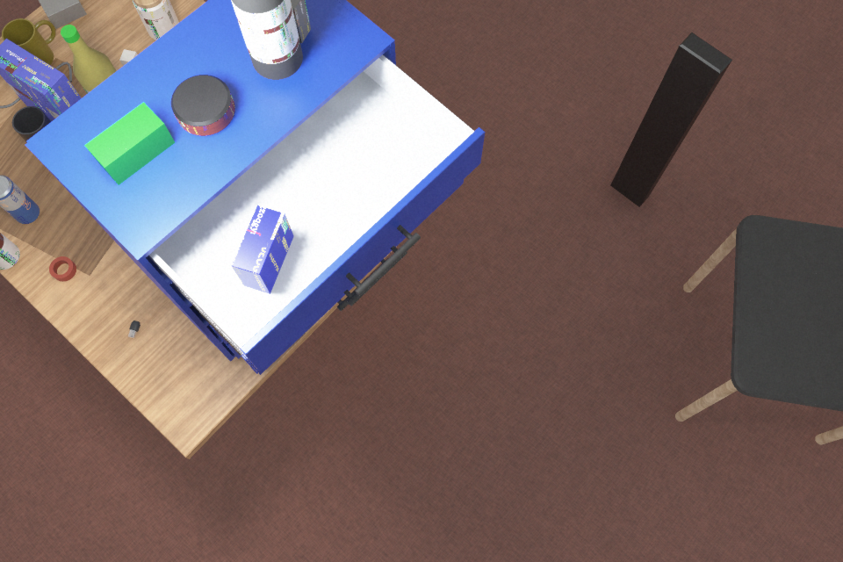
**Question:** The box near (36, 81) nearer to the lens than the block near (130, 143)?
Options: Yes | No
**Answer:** No

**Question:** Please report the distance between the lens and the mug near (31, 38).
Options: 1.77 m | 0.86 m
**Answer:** 1.77 m

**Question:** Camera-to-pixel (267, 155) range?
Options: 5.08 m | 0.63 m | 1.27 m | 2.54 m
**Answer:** 1.27 m

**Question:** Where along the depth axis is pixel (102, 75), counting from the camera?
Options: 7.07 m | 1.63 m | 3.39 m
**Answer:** 1.63 m

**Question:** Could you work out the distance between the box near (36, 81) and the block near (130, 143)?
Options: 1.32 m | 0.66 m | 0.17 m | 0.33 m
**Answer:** 0.66 m

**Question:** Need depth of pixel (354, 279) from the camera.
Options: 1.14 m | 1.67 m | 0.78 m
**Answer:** 1.14 m

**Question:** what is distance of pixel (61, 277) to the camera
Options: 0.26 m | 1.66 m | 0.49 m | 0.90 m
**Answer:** 1.66 m

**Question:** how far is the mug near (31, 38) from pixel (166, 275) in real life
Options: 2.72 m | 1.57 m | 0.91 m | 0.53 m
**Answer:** 0.91 m

